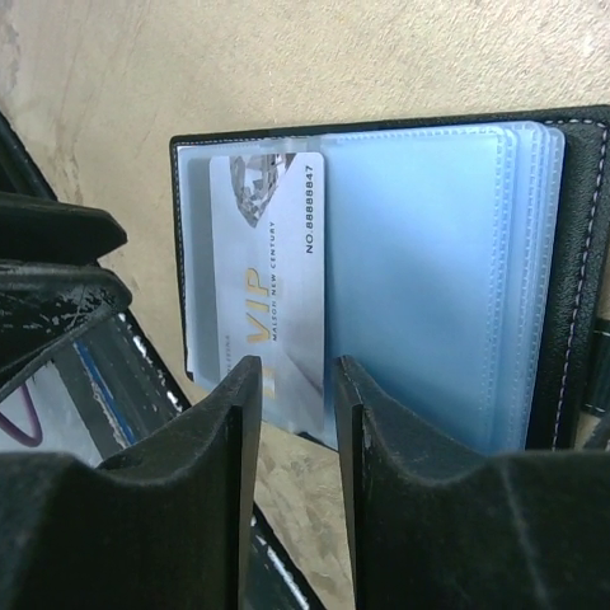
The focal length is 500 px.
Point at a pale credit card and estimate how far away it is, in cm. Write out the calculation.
Position in the image: (266, 196)
Endpoints: (266, 155), (266, 418)
Apparent size = 418 - 155 = 263 px
Actual size ~ 8.8 cm
Distance from the camera = focal length * actual size / apparent size = 500 * 8.8 / 263 = 16.7 cm
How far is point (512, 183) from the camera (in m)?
0.103
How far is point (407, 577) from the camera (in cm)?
6.3
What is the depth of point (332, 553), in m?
0.184
